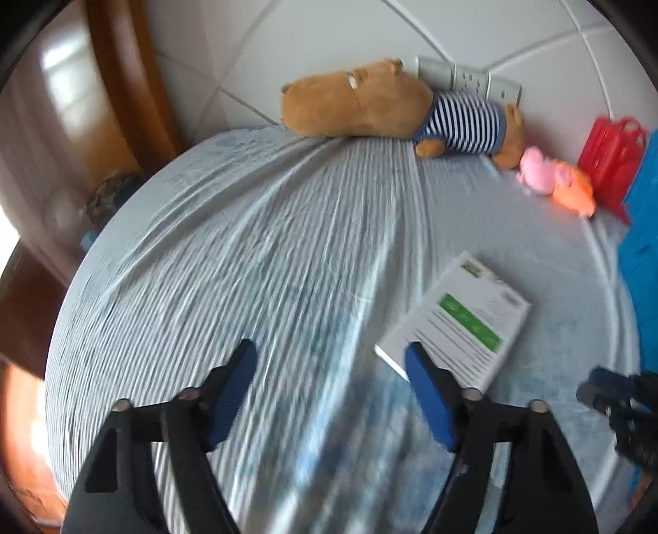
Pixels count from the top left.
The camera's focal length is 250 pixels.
Prompt: How far is the surface at column 522, row 138 away from the surface at column 265, row 447? No need to be exact.
Response: I get 616 mm.

Prompt: how about the surface at column 174, row 213, is it farther than 500 mm from the camera
Response: no

Prompt: Not the pixel distance, the real one: how far is the surface at column 211, row 364 from the surface at column 424, row 159? No need to be exact.
Response: I get 457 mm.

